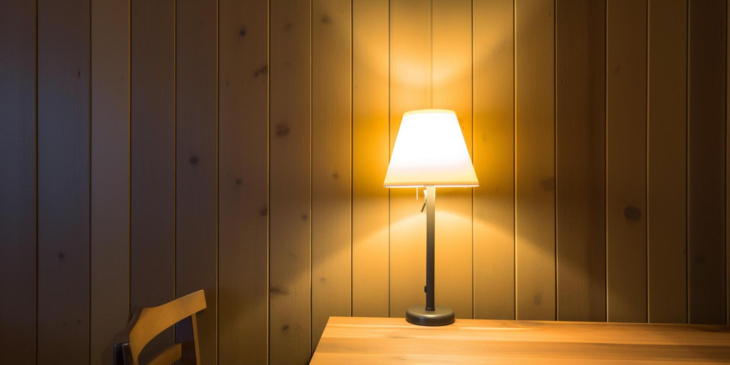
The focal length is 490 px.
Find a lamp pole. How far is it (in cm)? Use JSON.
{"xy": [431, 306], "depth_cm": 115.7}
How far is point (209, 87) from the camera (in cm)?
130.9
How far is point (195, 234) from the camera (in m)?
1.303
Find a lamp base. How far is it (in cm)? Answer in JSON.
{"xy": [430, 316], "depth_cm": 113.3}
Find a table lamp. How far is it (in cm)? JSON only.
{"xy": [430, 170], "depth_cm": 105.9}
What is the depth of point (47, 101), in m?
1.329
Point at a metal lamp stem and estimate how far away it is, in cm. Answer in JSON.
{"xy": [430, 247], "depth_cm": 114.9}
